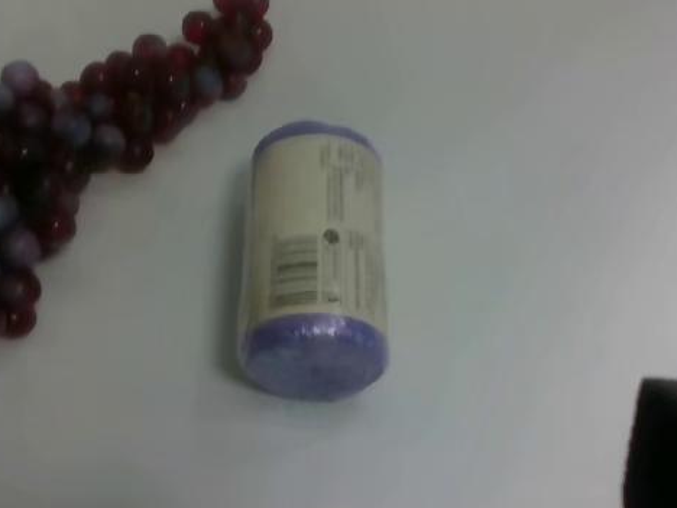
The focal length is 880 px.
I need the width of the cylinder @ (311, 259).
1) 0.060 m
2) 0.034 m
1
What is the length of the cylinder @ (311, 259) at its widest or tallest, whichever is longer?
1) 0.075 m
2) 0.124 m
2
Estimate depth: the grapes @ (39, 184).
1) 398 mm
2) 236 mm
1
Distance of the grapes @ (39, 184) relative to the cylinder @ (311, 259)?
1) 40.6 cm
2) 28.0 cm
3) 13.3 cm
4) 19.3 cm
3
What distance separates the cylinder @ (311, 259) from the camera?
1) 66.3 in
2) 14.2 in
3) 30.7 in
2
